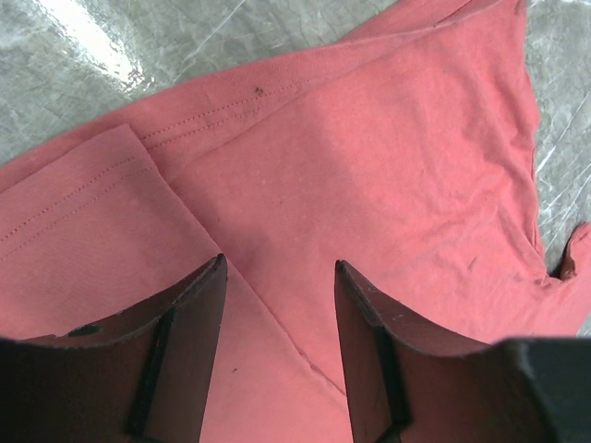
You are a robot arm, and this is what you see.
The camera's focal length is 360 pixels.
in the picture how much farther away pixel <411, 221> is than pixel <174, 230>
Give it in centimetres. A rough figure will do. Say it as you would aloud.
nine centimetres
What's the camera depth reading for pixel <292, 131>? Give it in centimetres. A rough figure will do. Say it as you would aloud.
twenty centimetres
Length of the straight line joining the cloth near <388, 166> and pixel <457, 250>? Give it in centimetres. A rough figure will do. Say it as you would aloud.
twelve centimetres
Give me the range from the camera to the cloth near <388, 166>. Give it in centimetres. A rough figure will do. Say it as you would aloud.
twenty-four centimetres
